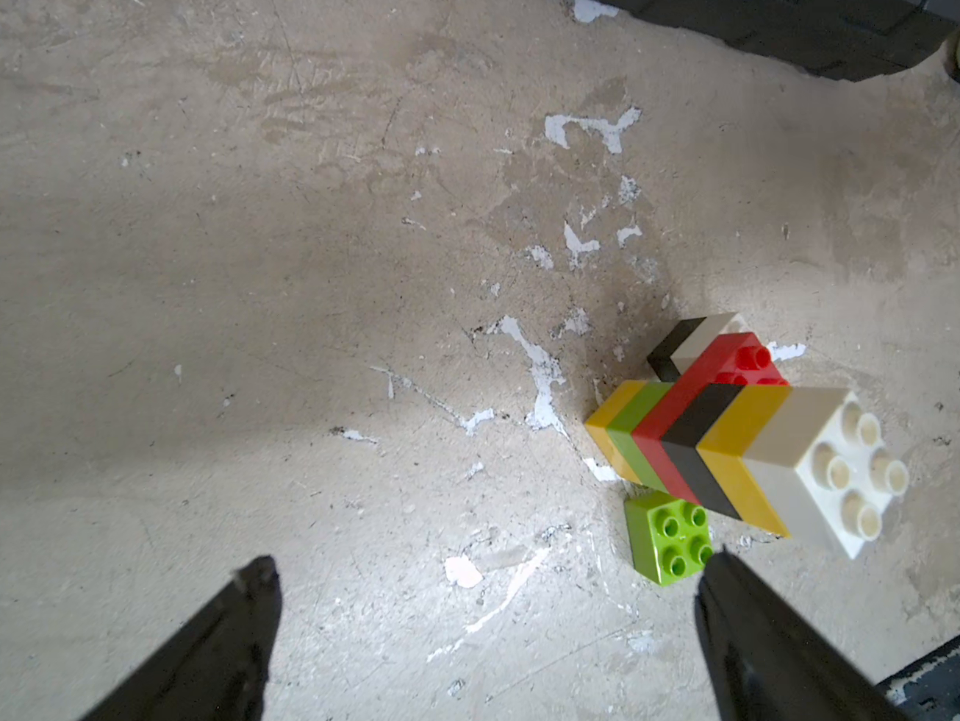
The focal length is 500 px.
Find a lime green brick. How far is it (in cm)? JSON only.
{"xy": [670, 541], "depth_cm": 22.6}
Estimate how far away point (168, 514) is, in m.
0.180
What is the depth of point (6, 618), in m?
0.162
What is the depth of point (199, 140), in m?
0.197
